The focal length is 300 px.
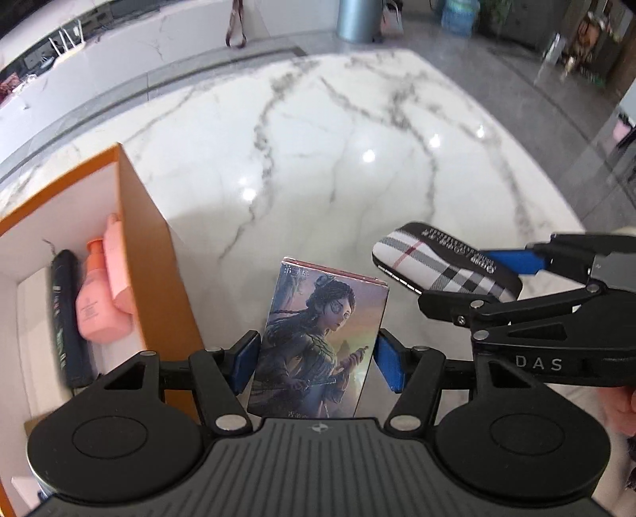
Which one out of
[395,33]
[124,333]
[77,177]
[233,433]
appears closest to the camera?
[233,433]

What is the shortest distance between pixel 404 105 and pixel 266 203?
0.28 metres

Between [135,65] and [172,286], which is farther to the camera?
[135,65]

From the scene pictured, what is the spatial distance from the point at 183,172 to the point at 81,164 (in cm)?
14.8

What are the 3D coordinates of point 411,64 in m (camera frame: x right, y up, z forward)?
(0.187, 0.406, 0.479)

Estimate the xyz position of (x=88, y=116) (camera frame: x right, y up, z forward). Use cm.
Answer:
(-112.2, 72.0, 97.4)

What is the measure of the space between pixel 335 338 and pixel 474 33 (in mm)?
2996

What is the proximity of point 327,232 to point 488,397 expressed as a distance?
0.24m

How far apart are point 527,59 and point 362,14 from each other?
1923 mm

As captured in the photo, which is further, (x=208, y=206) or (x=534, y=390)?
(x=208, y=206)

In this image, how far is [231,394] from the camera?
72 millimetres

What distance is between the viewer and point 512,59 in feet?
5.29

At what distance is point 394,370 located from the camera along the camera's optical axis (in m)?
0.11

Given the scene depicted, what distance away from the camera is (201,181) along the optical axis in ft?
1.03

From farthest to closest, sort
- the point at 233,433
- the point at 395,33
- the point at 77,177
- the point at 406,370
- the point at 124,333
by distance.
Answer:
the point at 395,33
the point at 124,333
the point at 77,177
the point at 406,370
the point at 233,433

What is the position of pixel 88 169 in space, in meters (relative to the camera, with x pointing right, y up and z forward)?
(-0.196, 0.081, 0.185)

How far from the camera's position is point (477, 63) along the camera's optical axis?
1.39m

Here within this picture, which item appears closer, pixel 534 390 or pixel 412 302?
pixel 534 390

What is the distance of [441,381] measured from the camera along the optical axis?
7.7 cm

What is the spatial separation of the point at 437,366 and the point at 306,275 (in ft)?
0.22

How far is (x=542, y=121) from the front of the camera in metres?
1.18

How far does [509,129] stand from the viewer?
1.07m

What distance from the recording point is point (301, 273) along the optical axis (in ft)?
0.42
